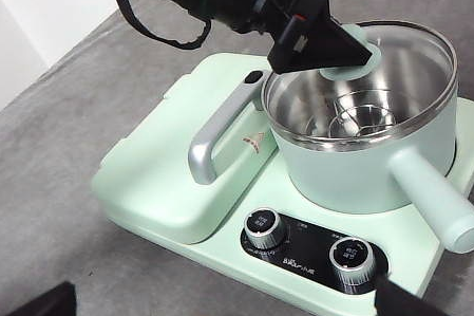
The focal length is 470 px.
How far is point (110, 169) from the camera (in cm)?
52.3
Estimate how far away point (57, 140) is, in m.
0.77
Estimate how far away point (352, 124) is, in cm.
42.3
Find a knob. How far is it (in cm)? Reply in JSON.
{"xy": [264, 225], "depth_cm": 41.4}
